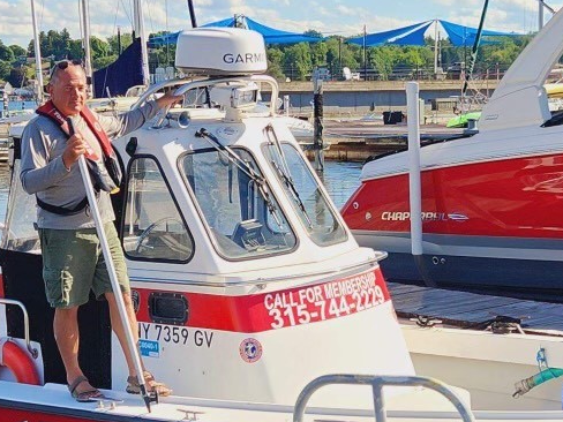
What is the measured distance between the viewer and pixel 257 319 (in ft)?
20.5

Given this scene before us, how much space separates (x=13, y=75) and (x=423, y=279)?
535cm

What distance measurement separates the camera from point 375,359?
6.69 metres

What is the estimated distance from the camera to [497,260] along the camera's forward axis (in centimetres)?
1105

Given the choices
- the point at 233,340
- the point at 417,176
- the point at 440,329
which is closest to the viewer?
the point at 233,340

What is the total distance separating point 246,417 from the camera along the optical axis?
5.92 meters

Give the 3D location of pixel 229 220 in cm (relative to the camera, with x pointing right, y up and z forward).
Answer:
(-30, -6, 662)

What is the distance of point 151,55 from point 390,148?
29.4 m

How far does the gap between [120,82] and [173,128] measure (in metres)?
2.33

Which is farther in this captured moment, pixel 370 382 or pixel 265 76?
pixel 265 76

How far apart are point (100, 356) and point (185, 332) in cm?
67

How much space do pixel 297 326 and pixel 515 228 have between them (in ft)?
16.1

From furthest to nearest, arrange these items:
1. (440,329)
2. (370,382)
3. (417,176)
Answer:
(417,176) → (440,329) → (370,382)

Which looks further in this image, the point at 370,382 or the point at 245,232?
the point at 245,232

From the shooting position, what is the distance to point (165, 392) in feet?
20.5

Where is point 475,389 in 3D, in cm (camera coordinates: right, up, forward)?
(125, -114, 739)

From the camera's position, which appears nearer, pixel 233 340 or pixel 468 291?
pixel 233 340

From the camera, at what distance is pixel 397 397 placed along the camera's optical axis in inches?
261

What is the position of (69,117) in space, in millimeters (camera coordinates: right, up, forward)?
(-1121, 496, 6227)

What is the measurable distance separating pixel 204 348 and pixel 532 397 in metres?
2.08

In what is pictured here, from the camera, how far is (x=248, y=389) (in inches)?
246

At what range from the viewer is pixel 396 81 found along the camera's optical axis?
7777 centimetres

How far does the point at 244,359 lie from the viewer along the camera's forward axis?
6.24m
